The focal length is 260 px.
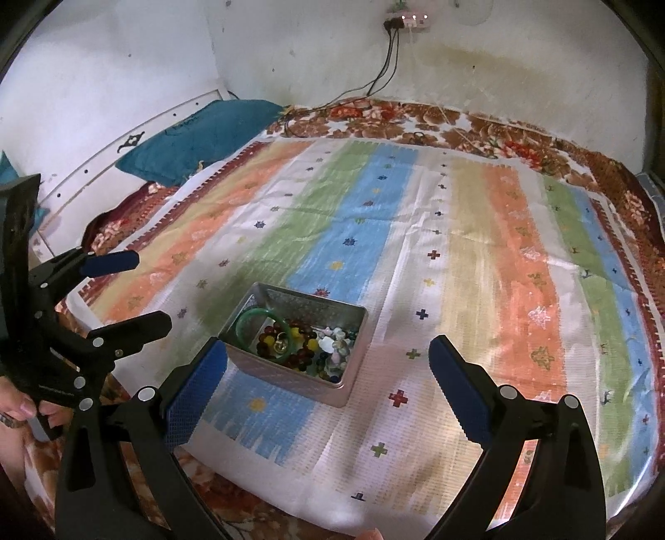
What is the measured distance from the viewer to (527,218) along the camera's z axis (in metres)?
0.430

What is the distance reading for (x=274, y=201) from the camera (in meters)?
0.547

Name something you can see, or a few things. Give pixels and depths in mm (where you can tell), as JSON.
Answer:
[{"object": "striped cloth", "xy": [477, 249], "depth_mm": 376}, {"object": "wall socket", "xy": [407, 18]}, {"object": "green bangle", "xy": [249, 322]}, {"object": "grey metal tin", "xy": [287, 374], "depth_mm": 220}, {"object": "teal pillow", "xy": [199, 137], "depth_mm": 737}]

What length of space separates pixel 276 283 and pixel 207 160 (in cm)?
64.3

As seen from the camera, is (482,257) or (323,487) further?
(482,257)

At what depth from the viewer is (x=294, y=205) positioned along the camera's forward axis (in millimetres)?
527

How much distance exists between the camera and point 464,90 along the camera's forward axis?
2.260ft

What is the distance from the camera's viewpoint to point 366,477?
7.18 inches

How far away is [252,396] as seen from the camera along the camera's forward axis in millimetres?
258

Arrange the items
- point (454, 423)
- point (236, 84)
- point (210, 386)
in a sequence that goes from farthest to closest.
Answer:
point (236, 84) → point (454, 423) → point (210, 386)

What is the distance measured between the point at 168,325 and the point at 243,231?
14.91 inches

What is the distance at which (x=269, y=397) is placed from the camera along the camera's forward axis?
256 millimetres

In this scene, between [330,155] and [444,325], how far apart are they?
569 millimetres

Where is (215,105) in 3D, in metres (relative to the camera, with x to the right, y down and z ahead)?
(-0.553, -0.785, 0.929)

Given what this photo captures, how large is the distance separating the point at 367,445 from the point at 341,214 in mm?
397

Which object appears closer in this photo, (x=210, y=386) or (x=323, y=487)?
(x=210, y=386)

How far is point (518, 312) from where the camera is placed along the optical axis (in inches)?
11.50

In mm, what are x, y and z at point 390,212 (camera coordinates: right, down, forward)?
(110, -113, 469)
